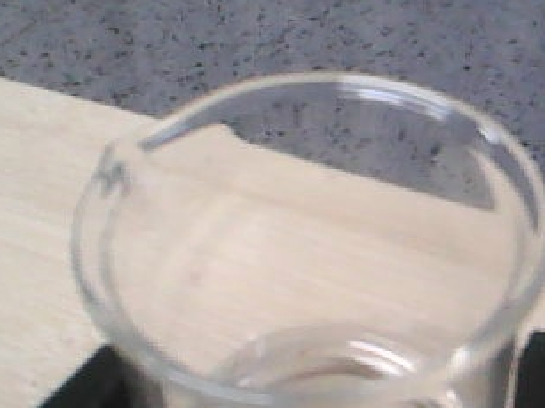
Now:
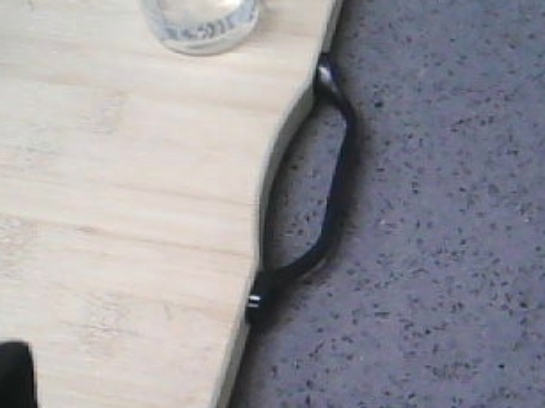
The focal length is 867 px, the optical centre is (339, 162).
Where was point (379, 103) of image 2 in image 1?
out of view
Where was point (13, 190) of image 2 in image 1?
out of view
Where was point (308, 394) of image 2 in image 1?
out of view
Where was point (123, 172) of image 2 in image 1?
out of view
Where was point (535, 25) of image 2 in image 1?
out of view
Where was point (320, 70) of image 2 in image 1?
out of view
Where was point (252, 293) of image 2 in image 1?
out of view
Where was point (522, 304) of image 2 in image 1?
out of view
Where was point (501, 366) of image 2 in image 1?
out of view
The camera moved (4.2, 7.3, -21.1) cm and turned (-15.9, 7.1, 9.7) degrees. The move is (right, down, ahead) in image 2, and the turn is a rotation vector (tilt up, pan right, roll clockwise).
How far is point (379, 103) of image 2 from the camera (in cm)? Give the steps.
Same point in image 1: out of view, so can't triangulate
Depth by eye ≈ 33.9 cm
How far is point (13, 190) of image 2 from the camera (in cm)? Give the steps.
Same point in image 1: out of view, so can't triangulate
Depth by eye ≈ 30.0 cm
